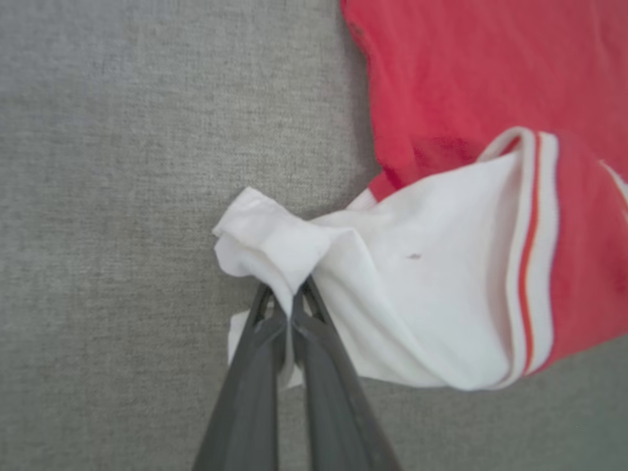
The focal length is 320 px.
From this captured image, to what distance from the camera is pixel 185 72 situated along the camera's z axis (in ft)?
0.35

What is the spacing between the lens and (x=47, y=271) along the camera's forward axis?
0.09m

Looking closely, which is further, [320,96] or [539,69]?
[539,69]

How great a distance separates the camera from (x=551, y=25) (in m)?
0.15

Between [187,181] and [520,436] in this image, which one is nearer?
[187,181]

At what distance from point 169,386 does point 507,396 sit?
0.12 m

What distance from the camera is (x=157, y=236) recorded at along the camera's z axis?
3.89 inches

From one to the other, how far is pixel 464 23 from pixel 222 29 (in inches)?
3.83

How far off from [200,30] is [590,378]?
0.671ft

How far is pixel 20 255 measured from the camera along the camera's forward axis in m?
0.09

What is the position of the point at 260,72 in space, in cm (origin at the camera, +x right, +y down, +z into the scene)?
(-1.9, -5.9, 11.2)

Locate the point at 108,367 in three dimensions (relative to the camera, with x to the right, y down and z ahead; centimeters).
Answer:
(-6.3, 4.1, 9.4)

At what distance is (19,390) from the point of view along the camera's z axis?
88 millimetres

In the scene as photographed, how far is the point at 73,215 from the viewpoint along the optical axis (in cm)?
9.3

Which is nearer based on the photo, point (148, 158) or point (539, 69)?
point (148, 158)

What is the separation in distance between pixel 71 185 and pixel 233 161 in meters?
0.05

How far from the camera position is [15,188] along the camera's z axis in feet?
0.29

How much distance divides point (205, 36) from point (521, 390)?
0.18m

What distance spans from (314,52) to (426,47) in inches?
1.68

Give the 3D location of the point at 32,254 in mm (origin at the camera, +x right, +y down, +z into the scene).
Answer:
(-85, 6, 90)

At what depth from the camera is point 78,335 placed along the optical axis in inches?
3.62
